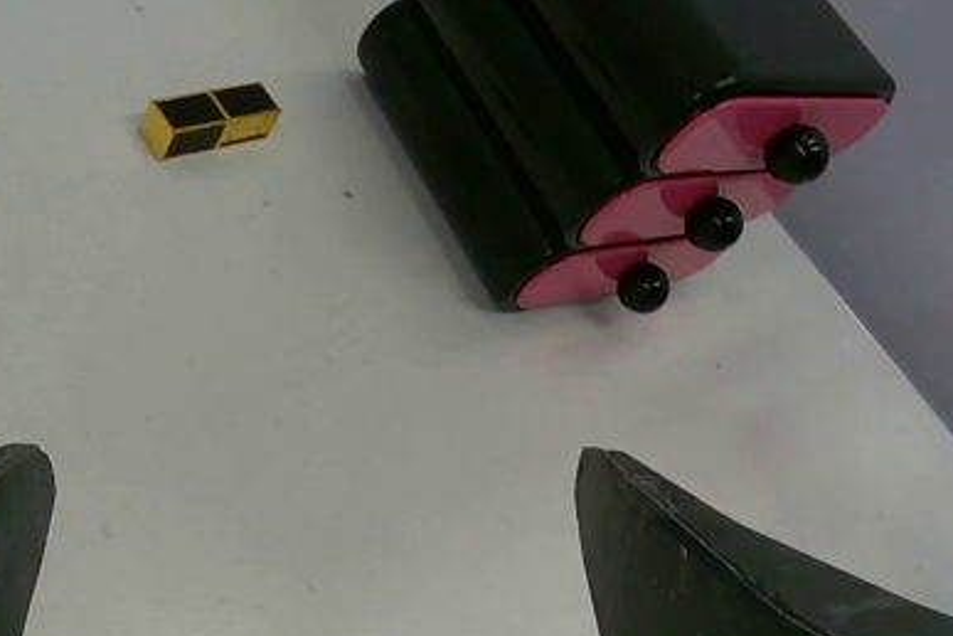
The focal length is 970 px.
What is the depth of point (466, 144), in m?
0.538
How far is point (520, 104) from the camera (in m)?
0.502
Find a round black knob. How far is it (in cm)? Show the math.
Location: (796, 154)
Opposite edges: (767, 155), (828, 155)
Span in pixels = 828 − 767 = 61 px
Actual span ≈ 3.1 cm
Depth = focal length × actual span / span in pixels = 970 × 3.1 / 61 = 49.3 cm
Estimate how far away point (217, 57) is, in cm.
56.6
